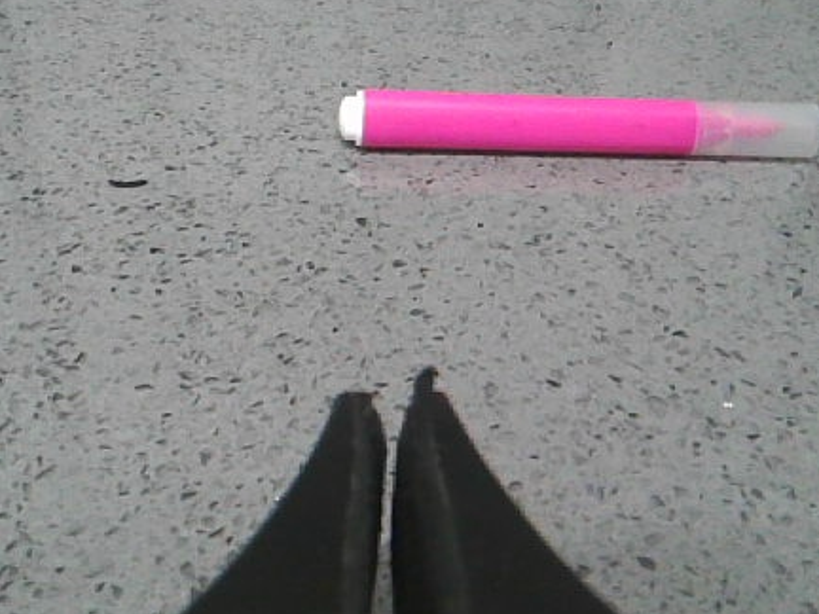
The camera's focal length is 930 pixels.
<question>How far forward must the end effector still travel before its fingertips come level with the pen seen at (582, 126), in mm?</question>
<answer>145mm.</answer>
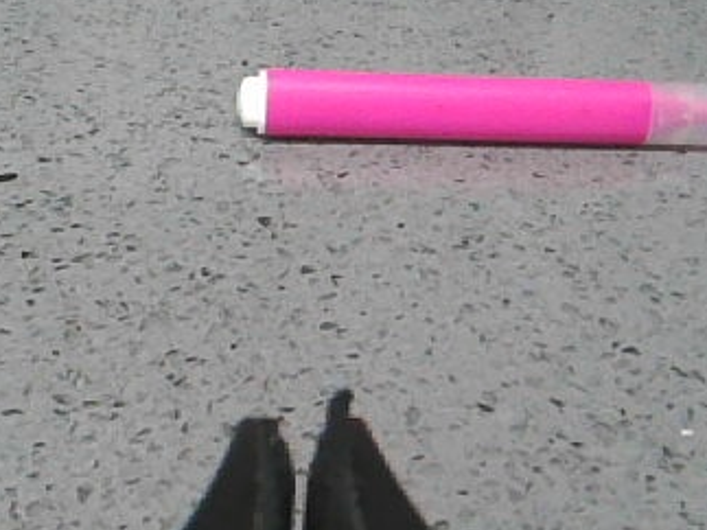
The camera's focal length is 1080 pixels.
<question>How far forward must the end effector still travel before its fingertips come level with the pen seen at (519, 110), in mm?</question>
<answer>145mm.</answer>
